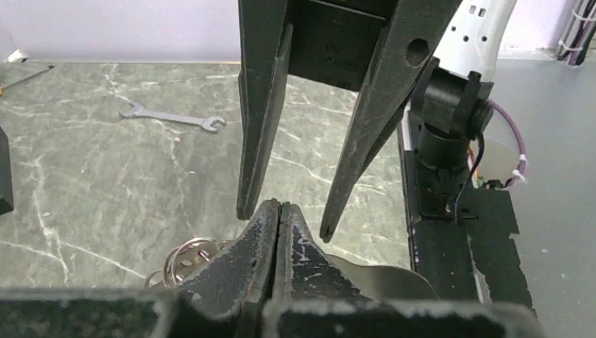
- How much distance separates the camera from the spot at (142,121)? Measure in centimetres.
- roughly 70.0 centimetres
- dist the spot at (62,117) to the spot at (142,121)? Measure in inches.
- roughly 5.3 inches
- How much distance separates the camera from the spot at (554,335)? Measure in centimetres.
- roughly 44.5 centimetres
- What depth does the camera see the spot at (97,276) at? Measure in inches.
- roughly 20.3 inches
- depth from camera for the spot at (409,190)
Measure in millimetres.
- roughly 574 millimetres
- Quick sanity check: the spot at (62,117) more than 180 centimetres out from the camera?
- no
